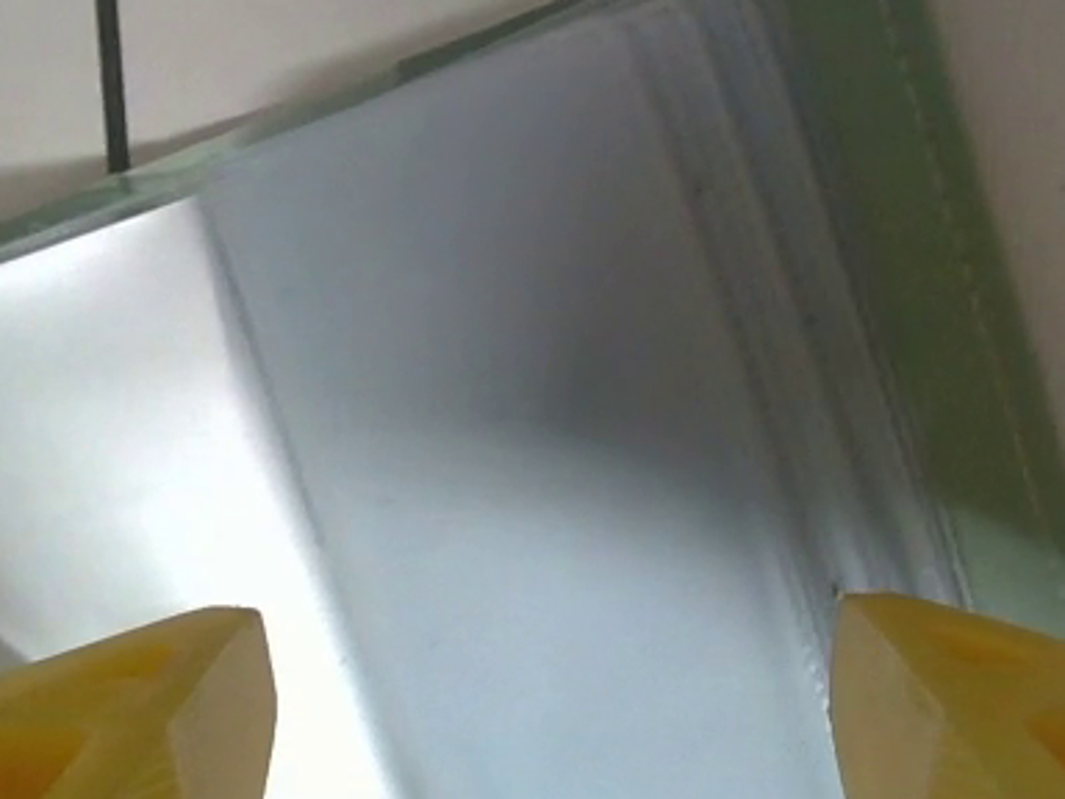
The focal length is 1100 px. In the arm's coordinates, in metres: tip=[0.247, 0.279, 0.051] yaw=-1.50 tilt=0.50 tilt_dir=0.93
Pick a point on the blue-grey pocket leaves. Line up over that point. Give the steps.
Blue-grey pocket leaves: at (525, 411)
Spot straight below the gripper: (671, 505)
Error right in the picture: about -0.018 m
Error up in the picture: about 0.010 m
Picture right, in the arm's axes = (cos(yaw), sin(yaw)) = (cos(-1.50), sin(-1.50)) = (0.071, -0.997)
Picture up, in the arm's axes = (-sin(yaw), cos(yaw)) = (0.997, 0.071)
Move = error right * picture right + error up * picture up = -0.018 * (0.071, -0.997) + 0.010 * (0.997, 0.071) = (0.009, 0.019) m
Target = tip + move = (0.247, 0.279) + (0.009, 0.019) = (0.256, 0.298) m
Length of the move = sqrt(0.009^2 + 0.019^2) = 0.021 m
Lined up to begin with (within 0.02 m)? 0.021 >= 0.02, so no
